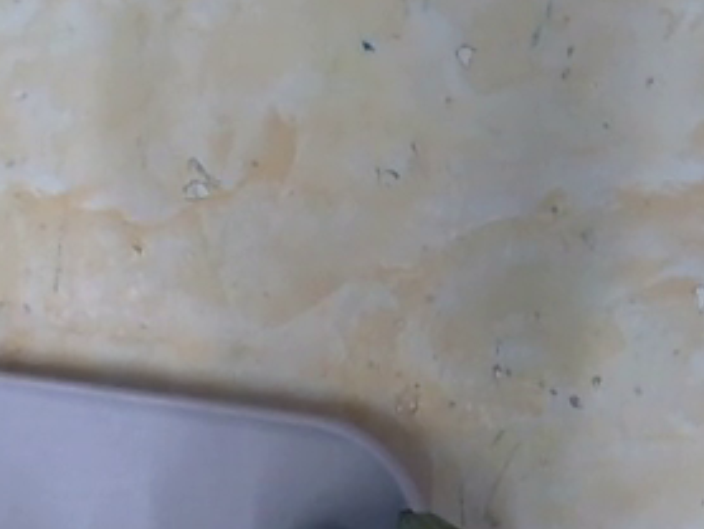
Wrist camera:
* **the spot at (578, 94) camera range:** 265 mm.
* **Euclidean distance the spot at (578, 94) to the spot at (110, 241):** 141 mm.
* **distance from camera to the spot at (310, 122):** 285 mm.
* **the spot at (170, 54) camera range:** 296 mm.
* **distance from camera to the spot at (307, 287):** 289 mm.
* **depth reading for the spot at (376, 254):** 283 mm.
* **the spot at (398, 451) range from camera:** 285 mm.
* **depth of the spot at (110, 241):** 307 mm.
